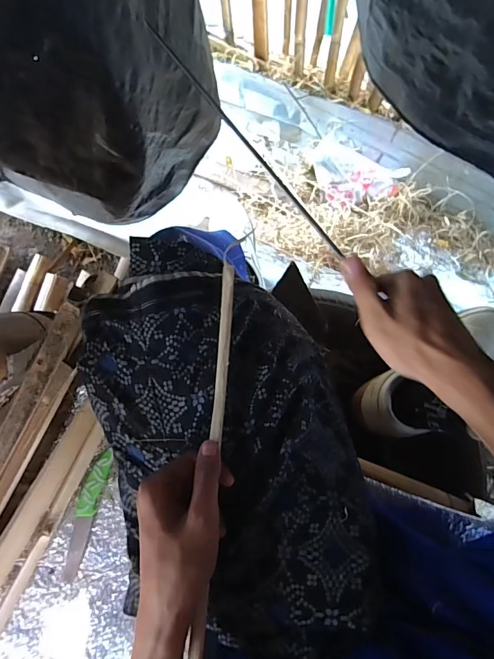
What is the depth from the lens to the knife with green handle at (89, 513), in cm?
47.1
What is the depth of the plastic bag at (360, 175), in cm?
101.7
